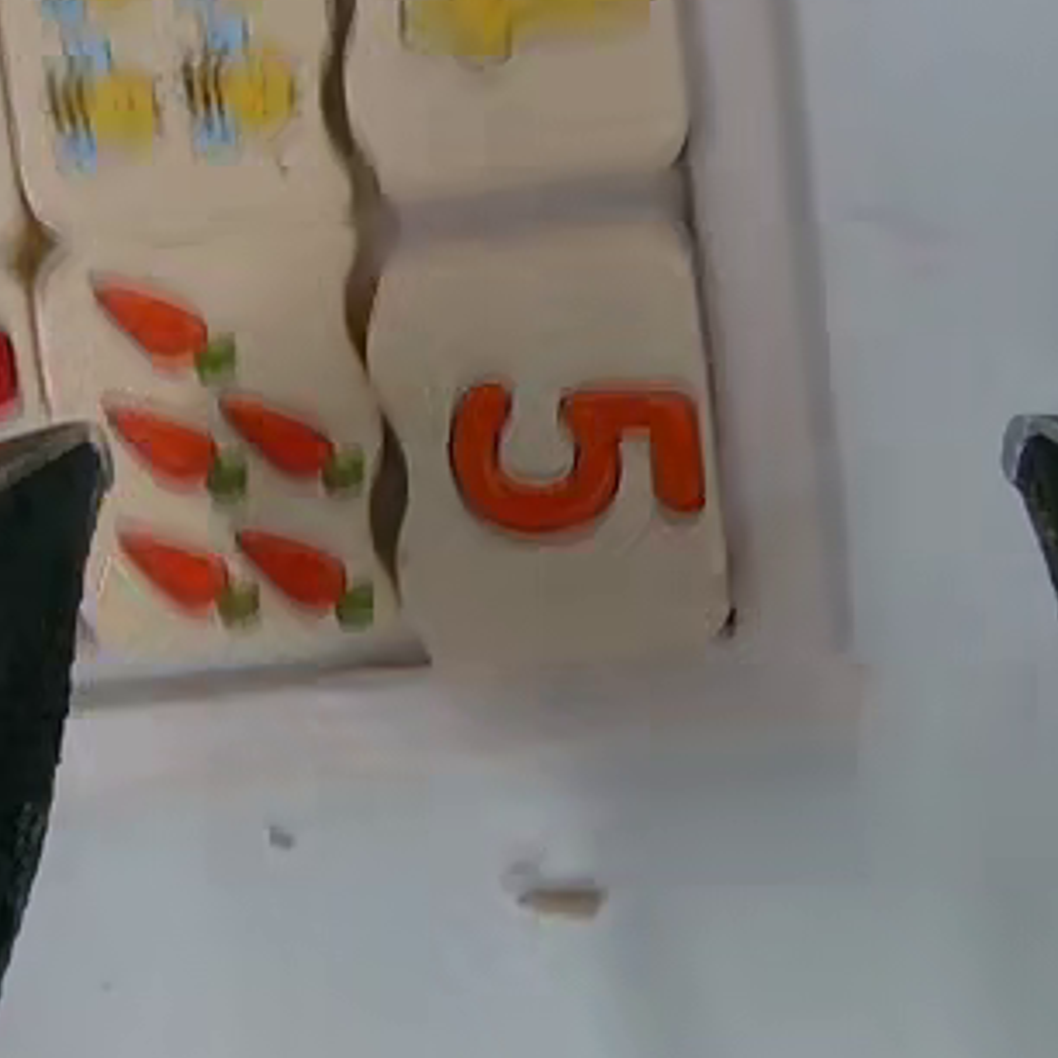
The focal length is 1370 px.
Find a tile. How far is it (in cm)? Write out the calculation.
Pixel: (541, 361)
Edges: (522, 238), (572, 657)
Apparent size = sqrt((572 - 522)^2 + (657 - 238)^2) = 422 px
Physical size ≈ 3.8 cm
Distance = focal length * physical size / apparent size = 1370 * 3.8 / 422 = 12.3 cm
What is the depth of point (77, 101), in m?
0.115
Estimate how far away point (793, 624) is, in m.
0.123
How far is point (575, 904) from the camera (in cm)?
12.8
